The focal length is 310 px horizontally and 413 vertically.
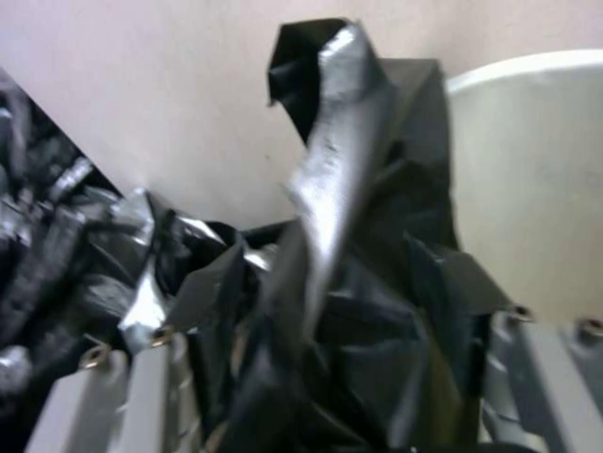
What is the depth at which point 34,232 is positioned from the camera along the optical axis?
0.506 meters

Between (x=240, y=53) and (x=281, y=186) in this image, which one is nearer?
(x=240, y=53)

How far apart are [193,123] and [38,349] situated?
0.334 m

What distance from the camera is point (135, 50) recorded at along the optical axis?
415 millimetres

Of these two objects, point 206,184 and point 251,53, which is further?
point 206,184

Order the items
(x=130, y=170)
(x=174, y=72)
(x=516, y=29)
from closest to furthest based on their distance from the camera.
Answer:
(x=516, y=29) < (x=174, y=72) < (x=130, y=170)

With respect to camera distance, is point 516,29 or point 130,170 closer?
point 516,29

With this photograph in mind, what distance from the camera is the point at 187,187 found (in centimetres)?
58.6

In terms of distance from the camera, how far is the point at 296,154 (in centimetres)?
47.2

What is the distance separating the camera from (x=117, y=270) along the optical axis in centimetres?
50.4

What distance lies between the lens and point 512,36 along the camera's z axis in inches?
12.13

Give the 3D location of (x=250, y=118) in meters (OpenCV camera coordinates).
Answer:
(-0.076, -0.122, 0.450)

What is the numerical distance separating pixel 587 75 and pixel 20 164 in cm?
80.7

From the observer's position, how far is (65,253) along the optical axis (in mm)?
457

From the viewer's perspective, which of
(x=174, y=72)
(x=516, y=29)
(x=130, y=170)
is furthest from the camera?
(x=130, y=170)

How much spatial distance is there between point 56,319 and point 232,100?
0.357m

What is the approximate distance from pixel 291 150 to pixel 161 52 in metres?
0.205

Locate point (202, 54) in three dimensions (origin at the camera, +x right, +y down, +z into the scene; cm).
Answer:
(-13.1, -17.2, 39.9)

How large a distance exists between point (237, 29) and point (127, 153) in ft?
1.053

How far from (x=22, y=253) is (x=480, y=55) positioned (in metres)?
0.696

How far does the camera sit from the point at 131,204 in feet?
1.883

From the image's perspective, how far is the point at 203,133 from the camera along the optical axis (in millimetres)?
488

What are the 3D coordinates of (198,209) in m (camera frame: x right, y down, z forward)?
(-0.213, -0.029, 0.624)
